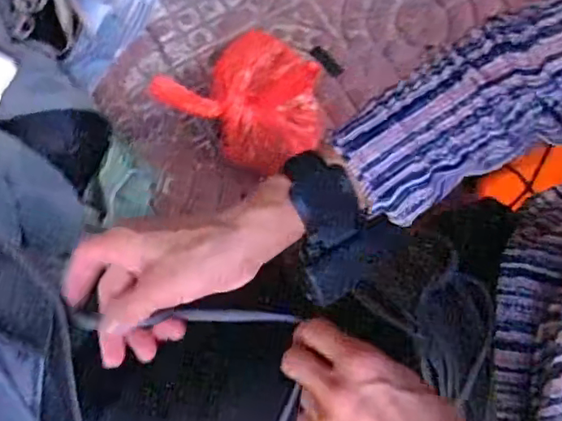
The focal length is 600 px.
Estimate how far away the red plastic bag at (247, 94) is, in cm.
83.3
